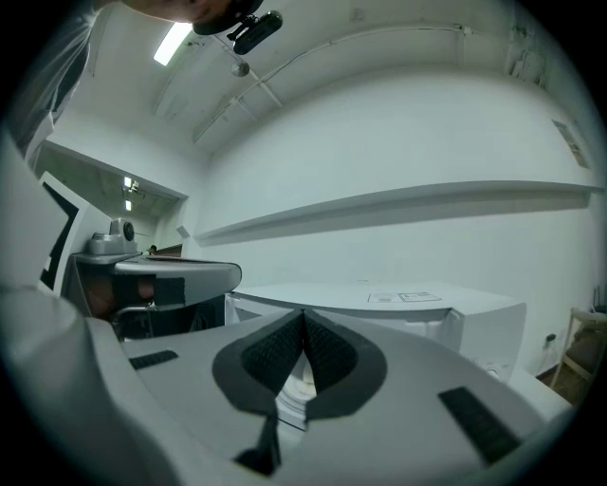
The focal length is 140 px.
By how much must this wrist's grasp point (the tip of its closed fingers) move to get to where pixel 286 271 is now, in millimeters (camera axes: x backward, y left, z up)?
(-988, 124, -186)

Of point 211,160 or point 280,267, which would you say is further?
point 211,160

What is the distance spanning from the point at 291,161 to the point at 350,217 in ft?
2.24

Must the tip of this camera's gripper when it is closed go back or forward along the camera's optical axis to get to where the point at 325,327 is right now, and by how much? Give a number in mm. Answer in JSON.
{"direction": "back", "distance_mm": 27}

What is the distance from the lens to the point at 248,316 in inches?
10.60

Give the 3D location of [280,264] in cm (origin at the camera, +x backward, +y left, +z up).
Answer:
(-113.6, 19.0, -19.4)

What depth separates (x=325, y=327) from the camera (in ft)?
0.26

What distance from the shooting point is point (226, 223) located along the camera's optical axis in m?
1.42

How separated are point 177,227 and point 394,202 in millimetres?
2742

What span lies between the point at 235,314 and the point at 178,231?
250.2cm

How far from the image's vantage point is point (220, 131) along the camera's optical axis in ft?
5.75

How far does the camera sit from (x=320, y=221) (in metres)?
1.03

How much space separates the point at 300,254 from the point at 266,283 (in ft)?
1.34

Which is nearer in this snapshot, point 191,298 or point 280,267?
point 191,298

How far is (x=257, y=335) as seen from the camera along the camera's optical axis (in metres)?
0.07

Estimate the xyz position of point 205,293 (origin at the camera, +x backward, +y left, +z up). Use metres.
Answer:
(-0.096, 0.078, -0.042)

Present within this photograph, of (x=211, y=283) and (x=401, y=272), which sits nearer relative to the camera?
(x=211, y=283)

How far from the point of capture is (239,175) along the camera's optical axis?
148.3 cm

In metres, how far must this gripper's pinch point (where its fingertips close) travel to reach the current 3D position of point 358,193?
0.84

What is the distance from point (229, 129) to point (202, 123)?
585 mm

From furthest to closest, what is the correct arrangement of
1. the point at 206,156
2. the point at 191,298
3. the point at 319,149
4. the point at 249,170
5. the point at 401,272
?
the point at 206,156 → the point at 249,170 → the point at 319,149 → the point at 401,272 → the point at 191,298

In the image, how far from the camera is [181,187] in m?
1.74

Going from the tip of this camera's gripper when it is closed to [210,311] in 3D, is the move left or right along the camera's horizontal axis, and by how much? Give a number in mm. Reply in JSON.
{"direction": "left", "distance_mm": 160}

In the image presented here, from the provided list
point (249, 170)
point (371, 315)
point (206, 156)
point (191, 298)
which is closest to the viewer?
point (191, 298)

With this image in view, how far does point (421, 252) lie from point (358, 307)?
32.47 inches

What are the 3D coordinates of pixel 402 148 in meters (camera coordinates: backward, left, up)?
(-0.696, -0.618, 0.574)

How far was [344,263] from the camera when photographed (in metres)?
0.90
